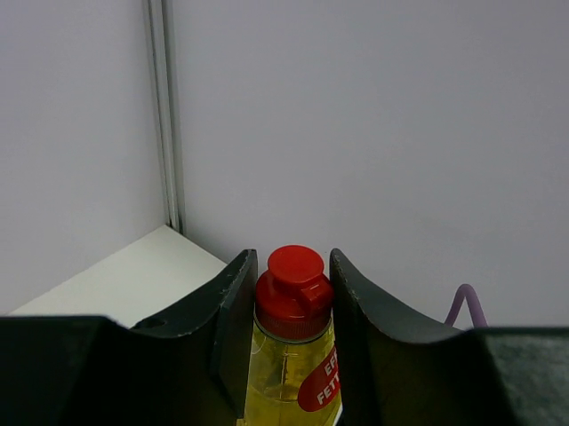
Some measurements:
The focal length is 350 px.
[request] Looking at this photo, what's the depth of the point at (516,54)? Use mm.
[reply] It's roughly 316 millimetres from the lens.
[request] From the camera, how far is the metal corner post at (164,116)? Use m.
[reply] Close to 0.61 metres.
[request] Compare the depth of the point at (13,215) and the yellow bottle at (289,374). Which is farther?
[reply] The point at (13,215) is the more distant one.
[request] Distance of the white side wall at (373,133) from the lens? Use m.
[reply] It's 0.43 metres away.
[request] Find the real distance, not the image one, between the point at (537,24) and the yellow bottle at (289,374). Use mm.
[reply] I get 355 millimetres.
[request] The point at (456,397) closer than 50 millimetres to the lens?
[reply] Yes
